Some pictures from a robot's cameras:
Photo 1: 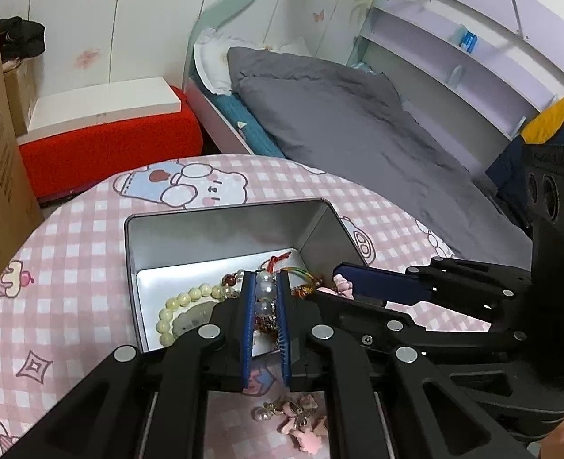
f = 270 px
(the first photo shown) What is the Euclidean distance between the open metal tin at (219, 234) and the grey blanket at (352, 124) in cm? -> Around 94.2 cm
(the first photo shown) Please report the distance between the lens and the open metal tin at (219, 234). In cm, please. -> Around 18.7 cm
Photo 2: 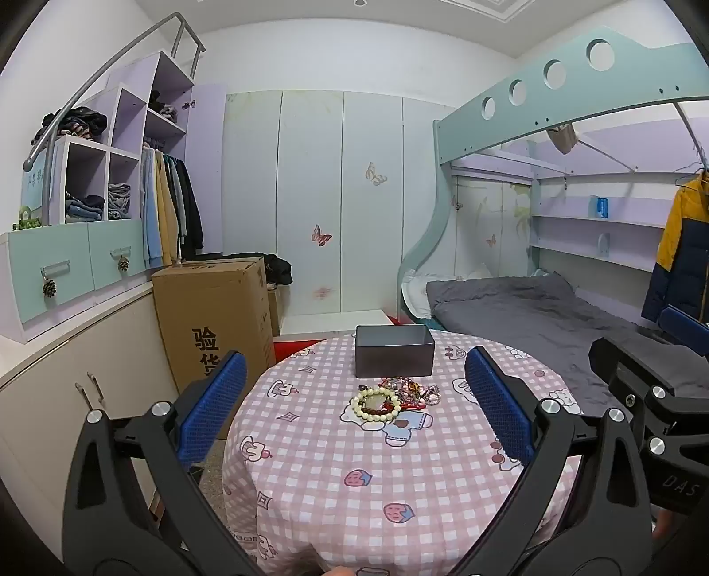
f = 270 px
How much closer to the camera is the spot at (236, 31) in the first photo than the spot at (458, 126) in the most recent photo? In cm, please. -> 24.7 cm
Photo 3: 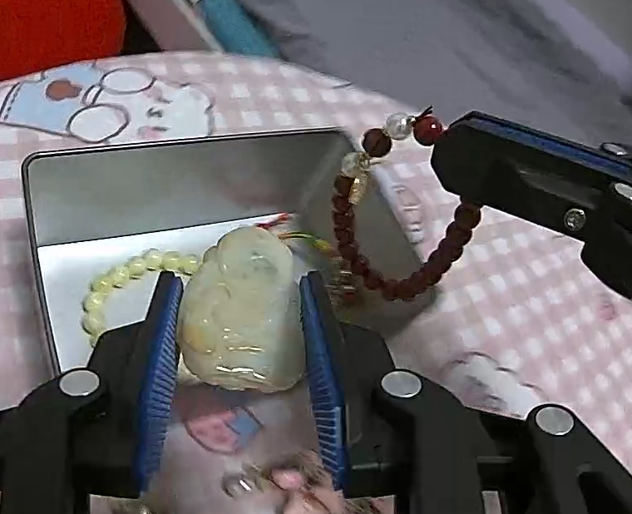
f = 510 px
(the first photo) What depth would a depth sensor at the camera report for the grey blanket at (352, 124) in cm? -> Around 97.5 cm
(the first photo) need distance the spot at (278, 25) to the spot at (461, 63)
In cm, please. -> Around 104.9 cm
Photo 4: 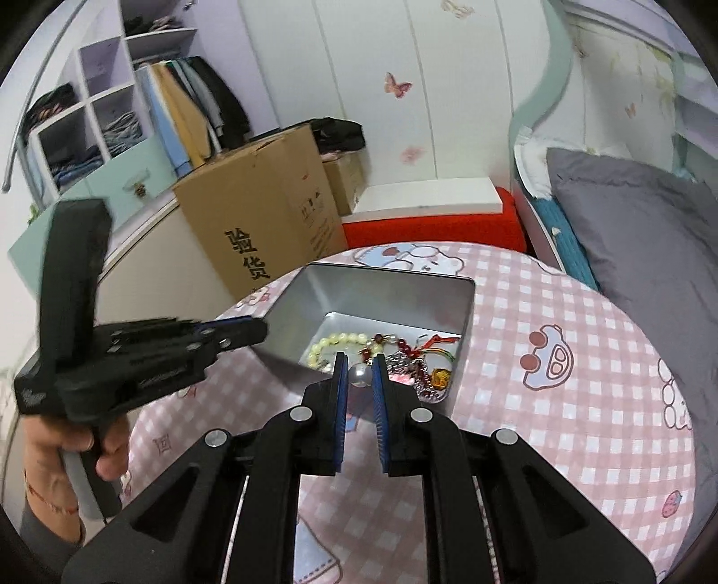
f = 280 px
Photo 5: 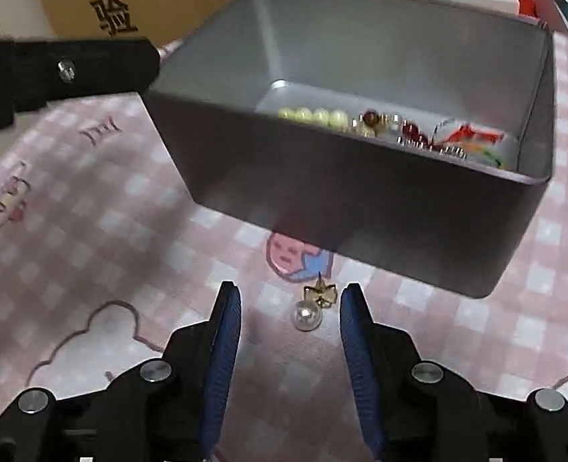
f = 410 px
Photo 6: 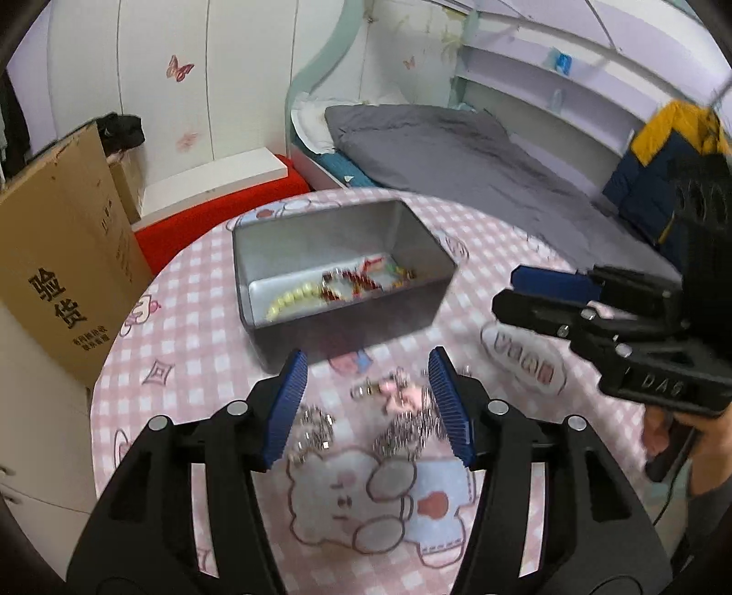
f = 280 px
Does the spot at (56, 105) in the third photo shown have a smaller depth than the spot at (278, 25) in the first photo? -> Yep
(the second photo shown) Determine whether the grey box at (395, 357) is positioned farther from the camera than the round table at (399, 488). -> Yep
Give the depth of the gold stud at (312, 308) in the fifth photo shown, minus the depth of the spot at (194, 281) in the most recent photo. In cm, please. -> -8.2 cm
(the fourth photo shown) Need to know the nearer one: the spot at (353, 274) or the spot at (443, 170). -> The spot at (353, 274)
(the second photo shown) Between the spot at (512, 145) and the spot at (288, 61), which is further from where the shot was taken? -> The spot at (512, 145)
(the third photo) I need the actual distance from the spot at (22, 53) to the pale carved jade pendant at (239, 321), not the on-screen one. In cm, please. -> Around 109.8 cm
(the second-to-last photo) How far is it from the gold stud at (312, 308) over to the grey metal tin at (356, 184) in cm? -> Around 5.4 cm
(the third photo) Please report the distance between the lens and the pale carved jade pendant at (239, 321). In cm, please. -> Around 11.0 cm
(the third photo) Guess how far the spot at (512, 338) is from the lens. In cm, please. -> Around 29.6 cm
